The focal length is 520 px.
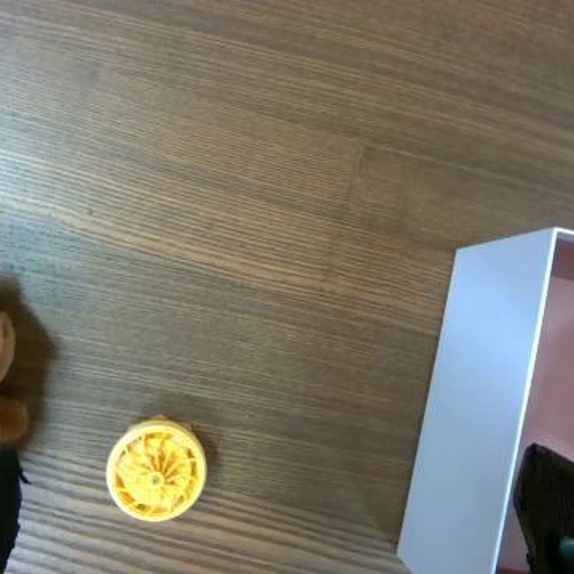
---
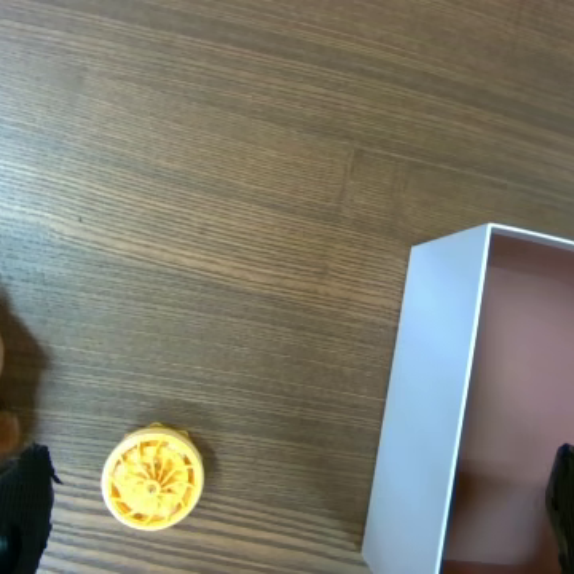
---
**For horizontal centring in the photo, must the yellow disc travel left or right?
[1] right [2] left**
1

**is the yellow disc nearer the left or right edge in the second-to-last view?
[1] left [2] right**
1

